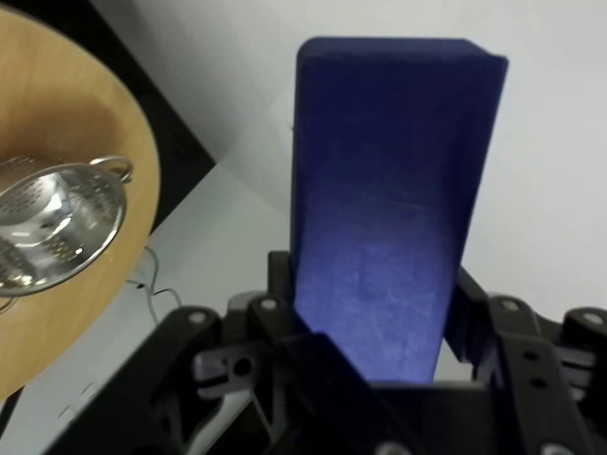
From the blue block located at column 384, row 190 to the colander located at column 43, row 228 it is 72.8 centimetres.
From the spot at pixel column 90, row 322 to the spot at pixel column 301, row 169 it is 116.5 centimetres.
From the spot at pixel column 568, row 428 to the spot at pixel column 536, row 342 it is 2.9 centimetres.
From the spot at pixel column 348, row 309 to the spot at pixel column 45, row 190 it is 68.6 centimetres.
Of the blue block located at column 384, row 190 and the colander located at column 43, row 228, the one in front from the camera's view is the blue block.
In this image, the depth of the spot at pixel column 522, row 392 is roughly 8.8 centimetres.
Of the spot at pixel column 348, row 309 and the spot at pixel column 45, row 190, the more distant from the viewpoint is the spot at pixel column 45, row 190.
Comparing the spot at pixel column 536, row 342 and the spot at pixel column 568, row 428, the more distant object is the spot at pixel column 536, row 342.
